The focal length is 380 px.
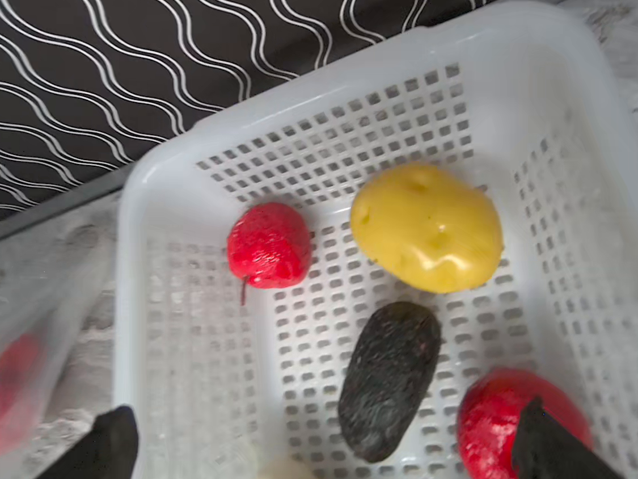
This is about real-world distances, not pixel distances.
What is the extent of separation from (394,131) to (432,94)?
32 mm

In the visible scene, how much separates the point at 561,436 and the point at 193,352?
215 millimetres

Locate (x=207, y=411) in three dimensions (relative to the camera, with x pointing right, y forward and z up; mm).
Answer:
(-70, 250, -100)

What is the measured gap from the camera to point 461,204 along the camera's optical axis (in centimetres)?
20.9

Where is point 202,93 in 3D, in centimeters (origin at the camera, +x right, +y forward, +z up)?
(-10.9, 35.1, 12.9)

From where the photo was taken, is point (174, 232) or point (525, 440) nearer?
point (525, 440)

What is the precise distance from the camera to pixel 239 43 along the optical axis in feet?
0.994

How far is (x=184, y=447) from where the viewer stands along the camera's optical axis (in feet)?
0.764

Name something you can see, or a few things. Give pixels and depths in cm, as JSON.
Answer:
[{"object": "yellow potato", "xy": [426, 227], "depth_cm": 21.0}]

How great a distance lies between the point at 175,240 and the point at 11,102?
22.0 cm

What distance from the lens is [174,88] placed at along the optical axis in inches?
13.41

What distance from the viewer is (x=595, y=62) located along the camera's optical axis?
0.468 feet

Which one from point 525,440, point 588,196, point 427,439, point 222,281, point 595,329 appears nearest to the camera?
point 525,440

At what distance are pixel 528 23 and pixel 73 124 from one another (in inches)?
15.42

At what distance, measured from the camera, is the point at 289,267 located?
253 mm

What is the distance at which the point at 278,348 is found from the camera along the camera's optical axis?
0.962 ft

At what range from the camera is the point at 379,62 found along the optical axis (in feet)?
0.602

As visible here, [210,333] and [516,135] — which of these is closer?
[516,135]
